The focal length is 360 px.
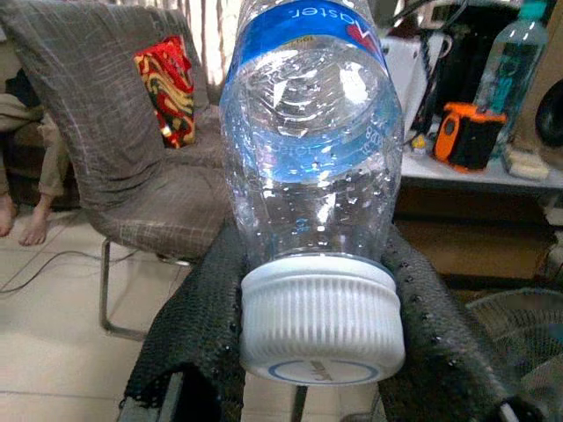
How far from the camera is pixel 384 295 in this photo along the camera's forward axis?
63mm

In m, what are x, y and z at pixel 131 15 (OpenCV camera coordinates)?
(-0.456, -0.585, 1.060)

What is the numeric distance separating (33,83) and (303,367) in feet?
2.93

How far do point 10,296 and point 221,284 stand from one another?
138.4cm

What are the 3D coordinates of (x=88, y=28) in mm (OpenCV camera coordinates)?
(-472, -438, 851)

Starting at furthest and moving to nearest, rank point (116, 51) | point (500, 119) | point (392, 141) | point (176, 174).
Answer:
point (176, 174) → point (116, 51) → point (500, 119) → point (392, 141)

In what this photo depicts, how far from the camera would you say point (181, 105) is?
4.190ft

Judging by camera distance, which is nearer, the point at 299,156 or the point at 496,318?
the point at 299,156

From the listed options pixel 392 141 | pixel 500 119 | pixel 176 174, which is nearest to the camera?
pixel 392 141

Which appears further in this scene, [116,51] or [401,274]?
[116,51]

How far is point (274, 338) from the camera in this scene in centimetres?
6.0

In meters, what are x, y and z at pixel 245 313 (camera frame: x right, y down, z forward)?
(-0.007, 0.019, 0.064)

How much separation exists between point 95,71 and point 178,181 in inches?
13.82

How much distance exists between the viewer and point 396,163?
0.08m

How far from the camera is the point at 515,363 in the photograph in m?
0.56

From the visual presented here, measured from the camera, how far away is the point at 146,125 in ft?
3.43

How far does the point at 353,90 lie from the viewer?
0.09 metres

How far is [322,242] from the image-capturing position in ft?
0.22

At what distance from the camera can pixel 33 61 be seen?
717mm

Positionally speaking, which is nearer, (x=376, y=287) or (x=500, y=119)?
(x=376, y=287)

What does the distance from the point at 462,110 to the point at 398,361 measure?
0.57m

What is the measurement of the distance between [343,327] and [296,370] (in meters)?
0.01
